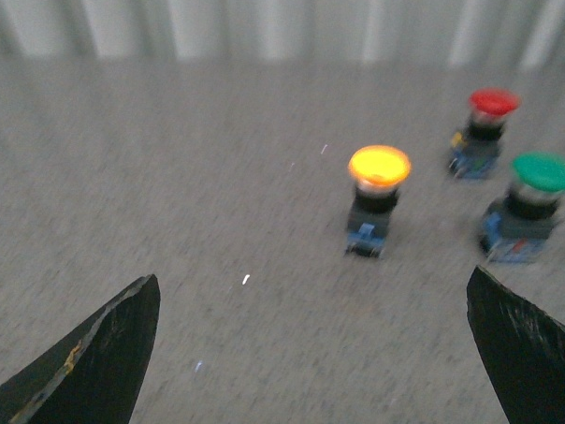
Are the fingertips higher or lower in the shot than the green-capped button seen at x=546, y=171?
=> In the shot, the fingertips appear lower than the green-capped button seen at x=546, y=171.
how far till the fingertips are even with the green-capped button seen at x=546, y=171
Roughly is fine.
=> Moving straight along its axis, the tool tip reaches the level of the green-capped button seen at x=546, y=171 after 0.13m.
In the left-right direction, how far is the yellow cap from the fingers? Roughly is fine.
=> Laterally, the yellow cap lies away from the gripper tips by 0.06m right.
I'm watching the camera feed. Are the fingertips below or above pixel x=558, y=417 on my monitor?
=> In the image, the fingertips are above pixel x=558, y=417.
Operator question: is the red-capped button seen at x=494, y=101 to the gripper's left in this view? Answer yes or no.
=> no
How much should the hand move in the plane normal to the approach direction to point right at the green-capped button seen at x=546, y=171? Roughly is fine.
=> Aligning the claw with the green-capped button seen at x=546, y=171 in gripper coordinates takes 0.16m right and 0.03m down.
